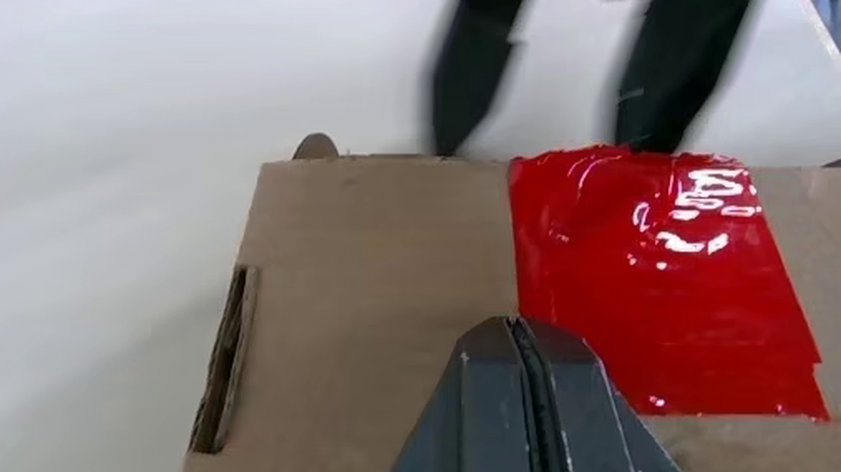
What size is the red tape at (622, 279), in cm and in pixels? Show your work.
True size ≈ 4.7 cm
Edge pixels: (518, 276), (790, 284)
Apparent size = sqrt((790 - 518)^2 + (284 - 276)^2) = 272 px
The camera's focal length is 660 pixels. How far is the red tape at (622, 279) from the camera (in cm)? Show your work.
Depth = focal length * true size / apparent size = 660 * 4.7 / 272 = 11.4 cm
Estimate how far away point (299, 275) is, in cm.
11.4
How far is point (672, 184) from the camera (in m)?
0.12
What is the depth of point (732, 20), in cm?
14.1
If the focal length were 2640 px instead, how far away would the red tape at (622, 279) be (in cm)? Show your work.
Depth = focal length * true size / apparent size = 2640 * 4.7 / 272 = 45.6 cm
